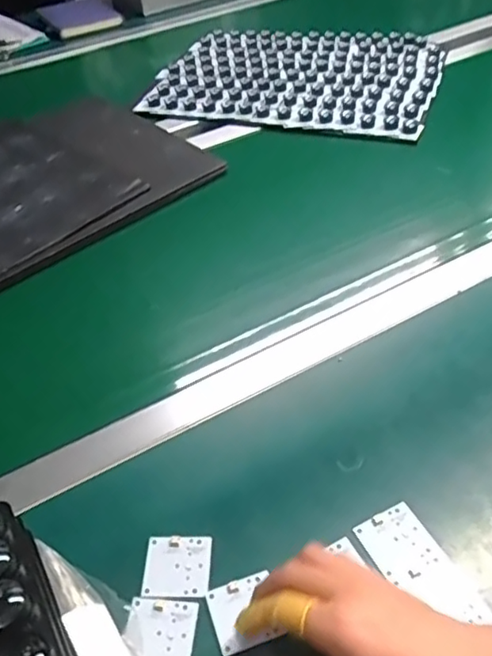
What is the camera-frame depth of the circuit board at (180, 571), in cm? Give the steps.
Edge pixels: (144, 567), (210, 567)
True size across the view ≈ 4.9 cm
Size in the image = 210 − 144 = 66 px
Focal length ≈ 580 px
Depth = focal length × true size / size in the image = 580 × 4.9 / 66 = 43.1 cm
